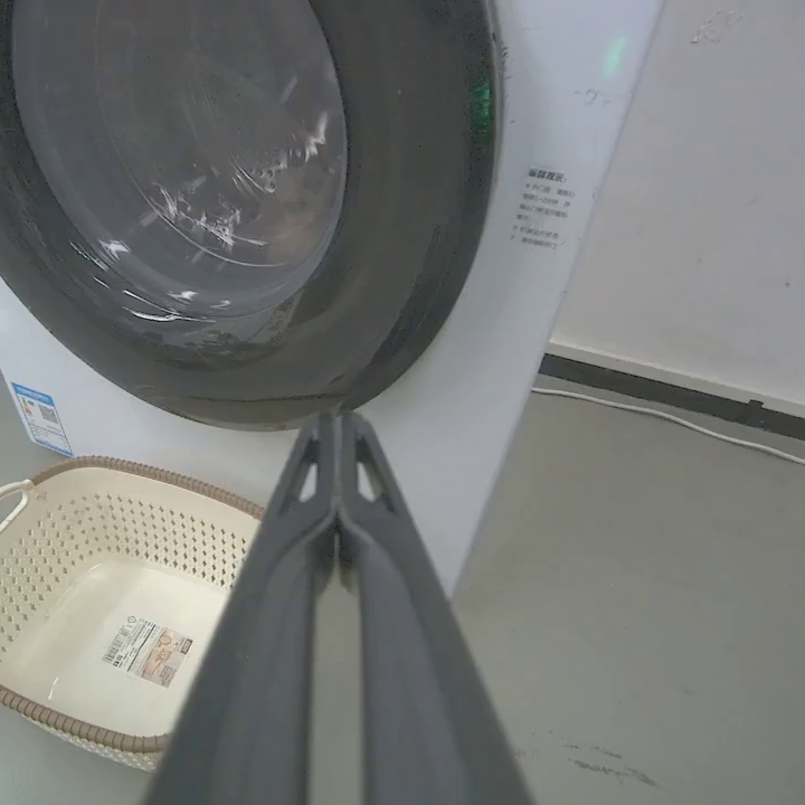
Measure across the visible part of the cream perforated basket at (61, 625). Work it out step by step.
Actual size ≈ 25.2 cm
Endpoints: (24, 716), (130, 463)
Apparent size = √((130 - 24)² + (716 - 463)²) = 274 px
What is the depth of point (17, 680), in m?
0.54
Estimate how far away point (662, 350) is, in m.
0.89
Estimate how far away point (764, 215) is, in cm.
73.0
